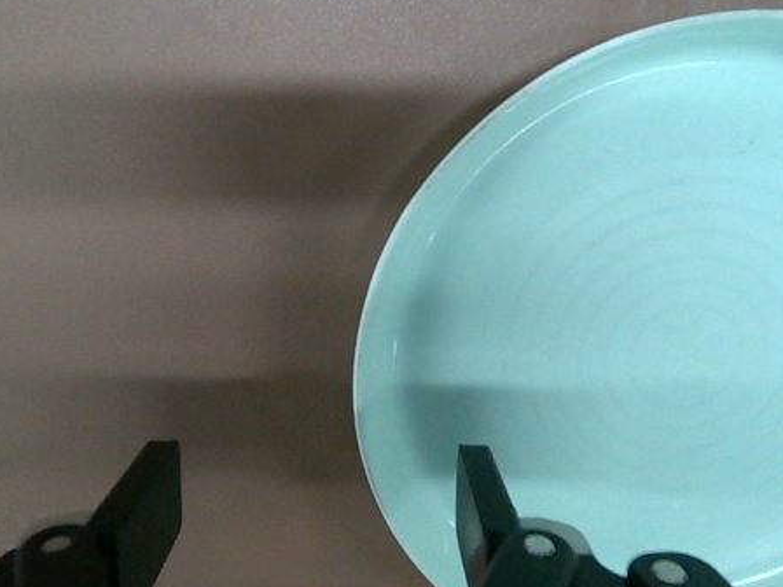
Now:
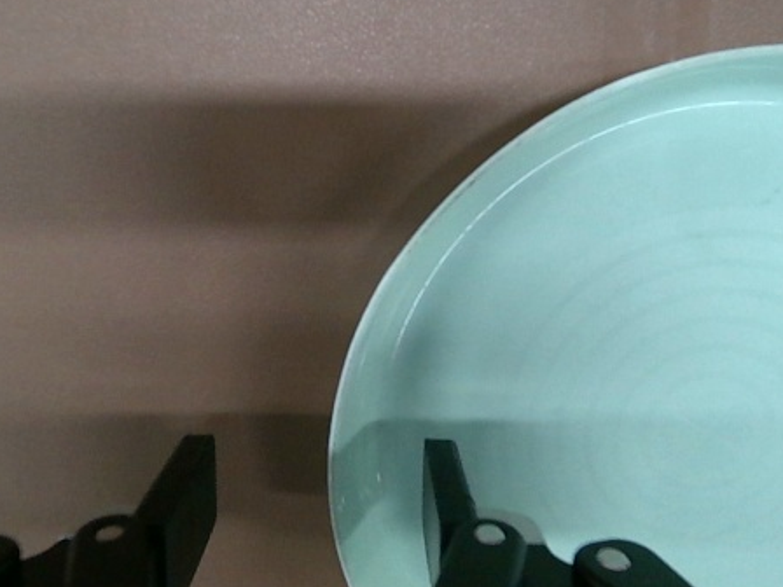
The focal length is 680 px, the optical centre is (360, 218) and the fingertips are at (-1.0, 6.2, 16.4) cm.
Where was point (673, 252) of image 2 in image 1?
[658, 196]
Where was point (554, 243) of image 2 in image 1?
[547, 193]
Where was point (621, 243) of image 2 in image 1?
[612, 188]
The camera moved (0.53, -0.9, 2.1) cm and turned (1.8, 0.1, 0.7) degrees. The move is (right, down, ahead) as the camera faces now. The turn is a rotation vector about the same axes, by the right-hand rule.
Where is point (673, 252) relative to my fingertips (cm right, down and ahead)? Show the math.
Match in image 1: (658, 196)
Lens distortion: small
Without the rotation = (658, 196) rotated by (-1.8, -0.1, -0.7) degrees = (656, 214)
Disparity in y = 214 − 252 = -38 px
Pixels from centre = 214 − 218 = -4 px
Depth = (focal length × move down − pixels from centre × move ahead) ÷ disparity = (680 × (-0.9) − (-4) × 2.1) ÷ (-38) = (-612 − (-8.4)) ÷ (-38) = -603.6 ÷ (-38) = 15.9 cm
Right of the camera = (x − centre x) × depth ÷ focal length = (673 − 360) × 15.9 ÷ 680 = 7.3 cm
Down from the camera = (y − centre y) × depth ÷ focal length = (252 − 218) × 15.9 ÷ 680 = 0.8 cm
Offset = (right, down, depth) − fingertips = (7.3, 0.8, 15.9) − (-1.0, 6.2, 16.4) = (8.3, -5.4, -0.5) cm
Between the fingers? no
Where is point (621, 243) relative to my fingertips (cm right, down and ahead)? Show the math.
Match in image 1: (612, 188)
Lens distortion: small
Without the rotation = (612, 188) rotated by (-1.8, -0.1, -0.7) degrees = (610, 206)
Disparity in y = 206 − 243 = -37 px
Pixels from centre = 206 − 218 = -12 px
Depth = (focal length × move down − pixels from centre × move ahead) ÷ disparity = (680 × (-0.9) − (-12) × 2.1) ÷ (-37) = (-612 − (-25.2)) ÷ (-37) = -586.8 ÷ (-37) = 15.9 cm
Right of the camera = (x − centre x) × depth ÷ focal length = (621 − 360) × 15.9 ÷ 680 = 6.1 cm
Down from the camera = (y − centre y) × depth ÷ focal length = (243 − 218) × 15.9 ÷ 680 = 0.6 cm
Offset = (right, down, depth) − fingertips = (6.1, 0.6, 15.9) − (-1.0, 6.2, 16.4) = (7.1, -5.6, -0.5) cm
Between the fingers? no
